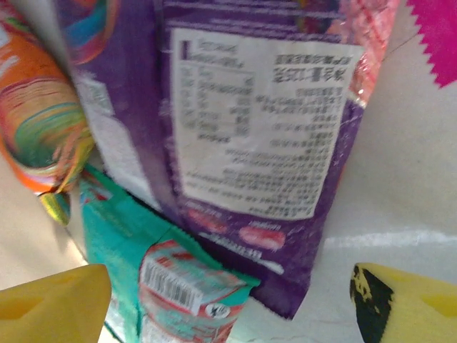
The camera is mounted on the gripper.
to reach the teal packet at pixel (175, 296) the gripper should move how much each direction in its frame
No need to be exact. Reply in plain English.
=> Estimate: 27 mm to the left, 47 mm down and 32 mm forward.
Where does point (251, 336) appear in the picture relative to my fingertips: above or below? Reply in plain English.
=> Point (251, 336) appears below the fingertips in the picture.
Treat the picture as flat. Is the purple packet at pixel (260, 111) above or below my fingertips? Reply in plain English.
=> The purple packet at pixel (260, 111) appears above the fingertips in the picture.
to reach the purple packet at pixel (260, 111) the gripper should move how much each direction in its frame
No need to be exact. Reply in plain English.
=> Estimate: 8 mm to the right, 54 mm up and 9 mm forward.
